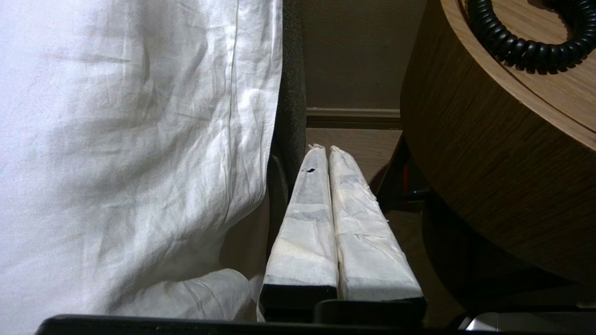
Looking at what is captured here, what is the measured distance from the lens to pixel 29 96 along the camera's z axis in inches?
5.22

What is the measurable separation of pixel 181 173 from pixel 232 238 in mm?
121

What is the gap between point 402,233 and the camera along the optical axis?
74.0 centimetres

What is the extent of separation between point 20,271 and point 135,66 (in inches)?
4.21

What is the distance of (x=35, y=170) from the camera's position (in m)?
0.127

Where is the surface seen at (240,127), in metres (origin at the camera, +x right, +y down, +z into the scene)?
(-0.044, -0.033, 0.228)

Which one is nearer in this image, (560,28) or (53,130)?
(53,130)

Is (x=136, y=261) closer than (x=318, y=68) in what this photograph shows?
Yes

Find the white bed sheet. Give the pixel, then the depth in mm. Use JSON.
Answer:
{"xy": [130, 139], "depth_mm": 156}

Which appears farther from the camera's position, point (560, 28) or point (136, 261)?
point (560, 28)

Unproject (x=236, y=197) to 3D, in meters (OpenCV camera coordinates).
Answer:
(-0.043, 0.018, 0.209)

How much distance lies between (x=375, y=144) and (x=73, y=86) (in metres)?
0.801

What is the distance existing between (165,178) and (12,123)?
0.225ft

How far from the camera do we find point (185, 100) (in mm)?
195

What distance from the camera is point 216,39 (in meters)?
0.222

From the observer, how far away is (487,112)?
219mm

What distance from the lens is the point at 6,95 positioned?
0.131 m

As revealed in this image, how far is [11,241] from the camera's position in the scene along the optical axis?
0.122m
